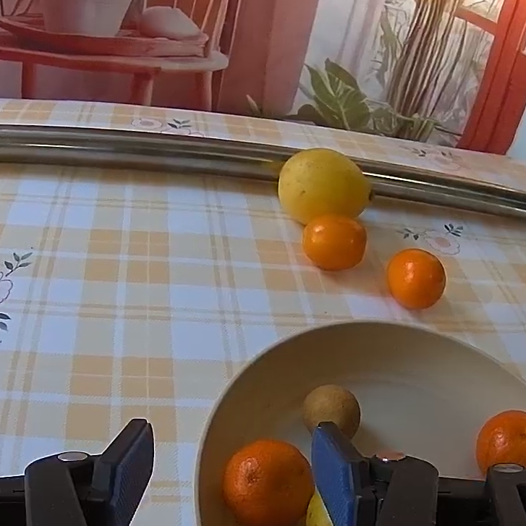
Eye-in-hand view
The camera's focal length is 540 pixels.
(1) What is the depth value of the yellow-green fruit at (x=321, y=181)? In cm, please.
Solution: 33.7
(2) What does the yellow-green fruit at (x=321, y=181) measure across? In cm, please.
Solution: 5.9
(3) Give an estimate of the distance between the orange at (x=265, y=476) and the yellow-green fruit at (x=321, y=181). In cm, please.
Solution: 21.0
